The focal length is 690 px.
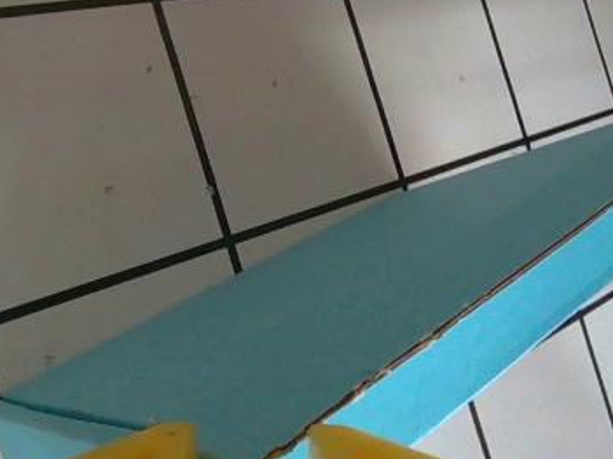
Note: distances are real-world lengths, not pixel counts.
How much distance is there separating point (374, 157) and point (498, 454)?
6.06 inches

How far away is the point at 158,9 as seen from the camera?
0.263 metres

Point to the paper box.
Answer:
(385, 306)

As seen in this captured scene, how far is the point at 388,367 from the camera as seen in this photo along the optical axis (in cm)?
11.7

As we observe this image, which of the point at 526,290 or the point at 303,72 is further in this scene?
the point at 303,72

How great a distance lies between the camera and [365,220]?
0.283 m

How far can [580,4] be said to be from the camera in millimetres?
442

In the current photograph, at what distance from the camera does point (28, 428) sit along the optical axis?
17.0cm

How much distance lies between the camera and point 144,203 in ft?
0.820

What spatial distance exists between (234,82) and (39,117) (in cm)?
8.3

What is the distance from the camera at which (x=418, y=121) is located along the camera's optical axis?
13.43 inches

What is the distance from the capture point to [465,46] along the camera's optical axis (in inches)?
14.56

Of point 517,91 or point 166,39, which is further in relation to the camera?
point 517,91

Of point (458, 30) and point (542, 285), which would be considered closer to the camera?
point (542, 285)

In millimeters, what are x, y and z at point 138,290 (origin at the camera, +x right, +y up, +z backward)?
(-60, -22, -244)

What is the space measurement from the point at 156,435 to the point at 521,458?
0.306 metres

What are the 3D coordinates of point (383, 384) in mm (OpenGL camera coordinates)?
(13, -26, -119)

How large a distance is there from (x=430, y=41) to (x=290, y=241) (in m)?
0.140
